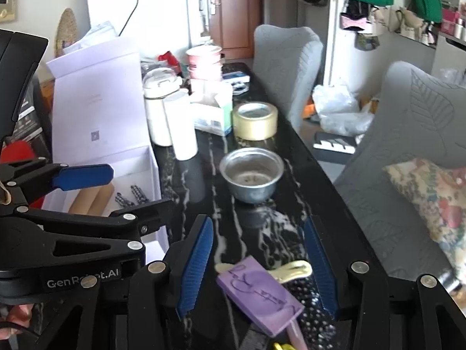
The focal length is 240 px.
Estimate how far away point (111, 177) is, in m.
0.183
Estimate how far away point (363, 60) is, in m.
1.894
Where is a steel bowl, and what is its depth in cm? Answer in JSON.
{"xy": [252, 170], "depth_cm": 42.4}
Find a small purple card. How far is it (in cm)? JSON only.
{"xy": [259, 297], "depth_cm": 22.0}
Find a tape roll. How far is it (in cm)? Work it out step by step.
Location: (255, 121)
Opposite edges: (233, 121), (277, 121)
Apparent size = 277 - 233 = 44 px
Real size: about 9.6 cm
Distance from the camera = focal length * real size / apparent size = 240 * 9.6 / 44 = 52.4 cm
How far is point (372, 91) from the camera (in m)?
2.066
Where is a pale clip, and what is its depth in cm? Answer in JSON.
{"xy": [291, 271], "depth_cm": 25.5}
